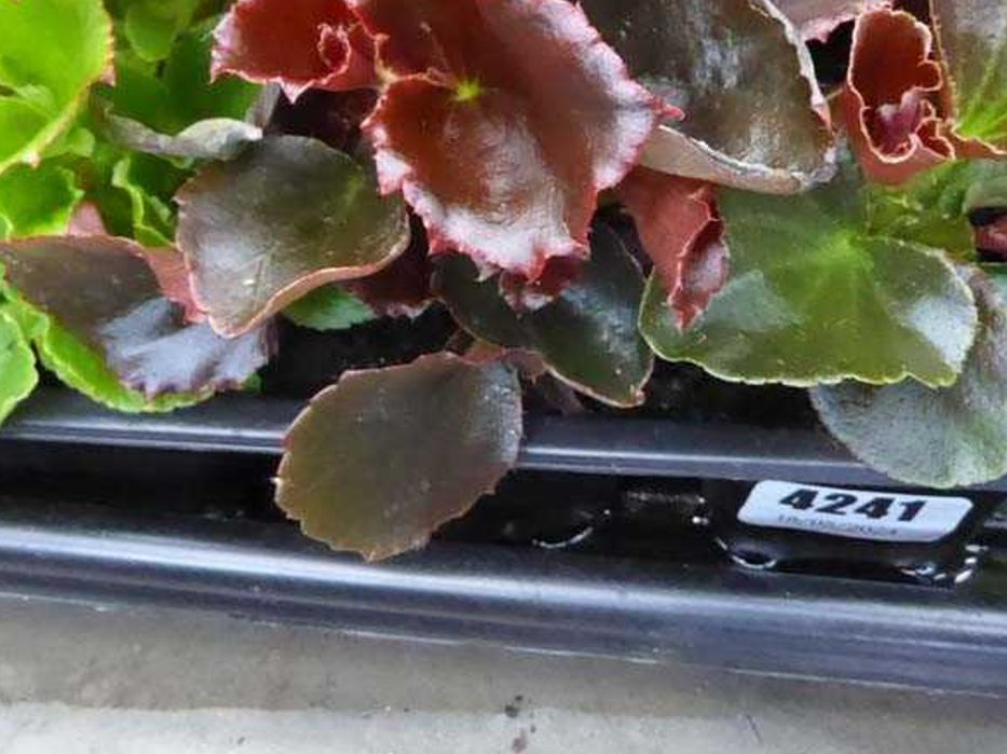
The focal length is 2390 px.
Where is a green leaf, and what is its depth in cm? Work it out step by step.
Pixel: (818, 298)
Edges: (649, 289), (971, 306)
Size in the image = √((971 - 649)² + (306 - 289)²) = 322 px
Actual size ≈ 5.2 cm
Depth = focal length · actual size / size in the image = 2390 · 5.2 / 322 = 38.6 cm
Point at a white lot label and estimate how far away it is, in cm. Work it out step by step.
Pixel: (854, 511)
Edges: (742, 505), (967, 518)
Size in the image = √((967 - 742)² + (518 - 505)²) = 225 px
Actual size ≈ 4.3 cm
Depth = focal length · actual size / size in the image = 2390 · 4.3 / 225 = 45.7 cm
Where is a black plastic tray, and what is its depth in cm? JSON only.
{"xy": [586, 439], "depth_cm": 43.7}
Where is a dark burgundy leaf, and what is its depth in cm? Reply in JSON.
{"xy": [489, 88], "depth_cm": 36.4}
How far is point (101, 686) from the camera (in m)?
0.54
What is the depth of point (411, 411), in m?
0.41
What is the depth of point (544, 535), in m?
0.49
